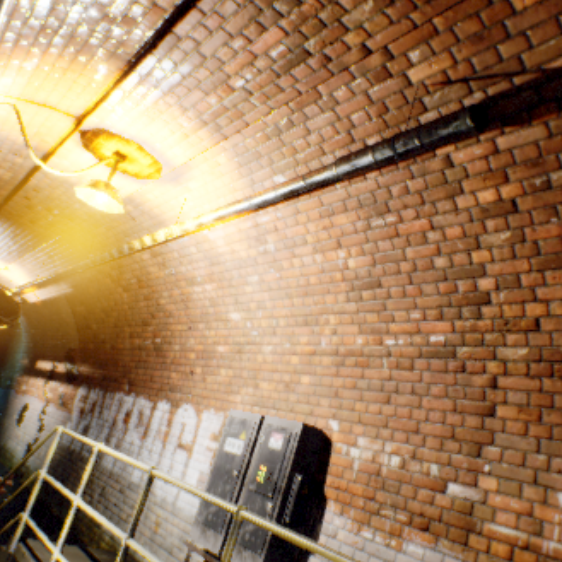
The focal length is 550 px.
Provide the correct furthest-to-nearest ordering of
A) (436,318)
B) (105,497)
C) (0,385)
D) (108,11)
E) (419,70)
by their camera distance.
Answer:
(0,385)
(105,497)
(436,318)
(108,11)
(419,70)

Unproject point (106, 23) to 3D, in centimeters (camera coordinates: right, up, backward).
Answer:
(-109, 161, -363)

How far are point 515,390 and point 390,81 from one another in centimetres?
206

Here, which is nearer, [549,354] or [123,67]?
[549,354]

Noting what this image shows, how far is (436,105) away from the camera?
324 cm

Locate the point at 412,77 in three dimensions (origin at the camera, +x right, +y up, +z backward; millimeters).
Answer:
(763, 1155, -3202)

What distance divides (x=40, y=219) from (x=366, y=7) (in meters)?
6.32

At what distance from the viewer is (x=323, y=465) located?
4601 mm

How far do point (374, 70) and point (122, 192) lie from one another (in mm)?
3535

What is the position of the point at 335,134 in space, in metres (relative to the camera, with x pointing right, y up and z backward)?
(0.39, 1.00, -3.86)

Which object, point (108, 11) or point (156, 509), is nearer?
point (108, 11)

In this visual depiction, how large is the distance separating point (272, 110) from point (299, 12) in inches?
35.5

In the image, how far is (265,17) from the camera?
10.1 ft

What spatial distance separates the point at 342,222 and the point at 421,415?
1.61 meters

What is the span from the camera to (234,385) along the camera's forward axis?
6133mm

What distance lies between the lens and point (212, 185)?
5.23 m

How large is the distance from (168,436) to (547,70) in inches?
235

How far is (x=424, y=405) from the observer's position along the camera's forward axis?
12.9 feet

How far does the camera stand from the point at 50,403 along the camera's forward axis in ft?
38.6

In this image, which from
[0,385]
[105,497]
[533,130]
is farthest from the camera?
[0,385]

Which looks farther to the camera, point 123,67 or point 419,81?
point 123,67

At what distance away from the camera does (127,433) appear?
809 centimetres

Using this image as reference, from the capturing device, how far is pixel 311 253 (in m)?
4.81
